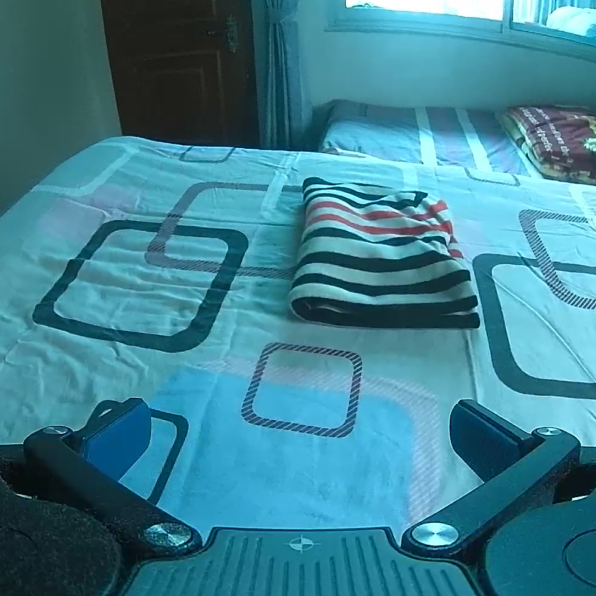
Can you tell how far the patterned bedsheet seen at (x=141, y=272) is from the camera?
0.589 meters
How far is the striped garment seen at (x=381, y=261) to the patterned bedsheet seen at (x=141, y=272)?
0.316 meters
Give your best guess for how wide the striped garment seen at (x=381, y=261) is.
0.199 meters
